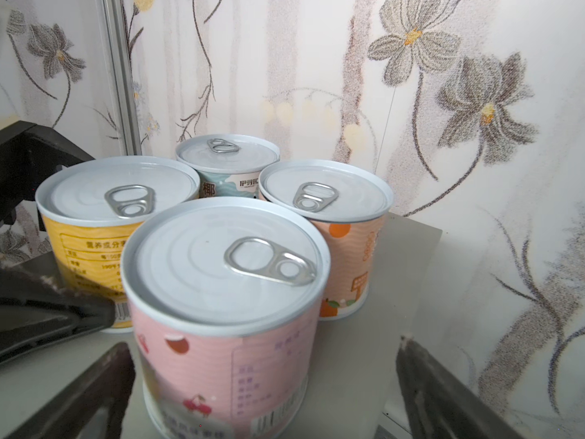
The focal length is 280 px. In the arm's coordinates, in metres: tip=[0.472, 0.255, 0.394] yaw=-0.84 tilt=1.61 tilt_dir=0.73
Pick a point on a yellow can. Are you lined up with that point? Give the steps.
Yellow can: pixel (99, 228)
Where the gripper would land if it went straight down: (261, 359)
Gap right in the picture ≈ -0.070 m
Gap up in the picture ≈ 0.037 m
Picture right, in the arm's axes = (cos(yaw), sin(yaw)) = (cos(-0.84), sin(-0.84)) = (0.667, -0.745)
Picture up, in the arm's axes = (-sin(yaw), cos(yaw)) = (0.745, 0.667)
Move = gap right × picture right + gap up × picture up = -0.070 × (0.667, -0.745) + 0.037 × (0.745, 0.667) = (-0.019, 0.077) m
New position = tip + move = (0.472, 0.255) + (-0.019, 0.077) = (0.453, 0.332) m
Length of the move = √((-0.019)² + 0.077²) = 0.079 m
Lined up (within 0.02 m)? 0.079 ≥ 0.02, so no
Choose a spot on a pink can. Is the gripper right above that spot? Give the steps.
Pink can: pixel (226, 306)
Where the gripper would land if it went straight down: (261, 359)
Gap right in the picture ≈ -0.012 m
Gap up in the picture ≈ -0.003 m
Picture right, in the arm's axes = (cos(yaw), sin(yaw)) = (cos(-0.84), sin(-0.84)) = (0.667, -0.745)
Picture up, in the arm's axes = (-sin(yaw), cos(yaw)) = (0.745, 0.667)
Move = gap right × picture right + gap up × picture up = -0.012 × (0.667, -0.745) + (-0.003) × (0.745, 0.667) = (-0.010, 0.007) m
New position = tip + move = (0.472, 0.255) + (-0.010, 0.007) = (0.462, 0.262) m
Length of the move = √((-0.010)² + 0.007²) = 0.012 m
Lined up (within 0.02 m)? 0.012 < 0.02, so yes
